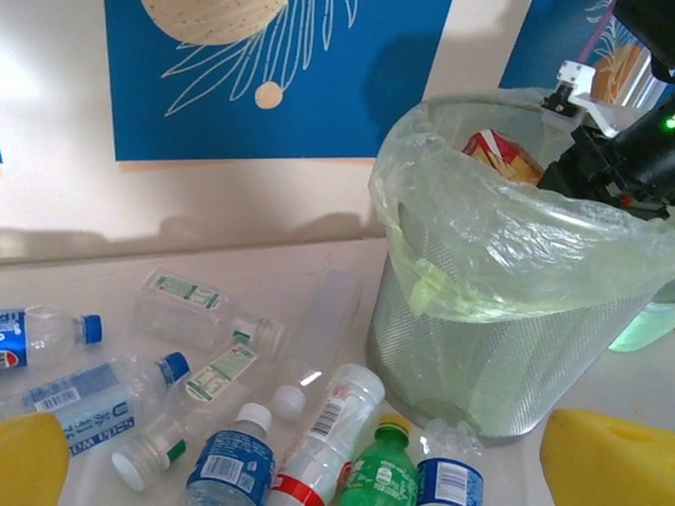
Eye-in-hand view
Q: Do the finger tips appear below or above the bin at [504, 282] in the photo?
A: Below.
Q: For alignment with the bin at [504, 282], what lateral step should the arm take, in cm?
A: 14.7 cm right.
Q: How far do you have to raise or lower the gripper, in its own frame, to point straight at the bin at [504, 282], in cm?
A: 9.5 cm down.
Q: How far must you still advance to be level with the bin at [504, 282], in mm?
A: 237 mm.
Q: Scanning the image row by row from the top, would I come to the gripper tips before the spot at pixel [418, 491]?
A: Yes.
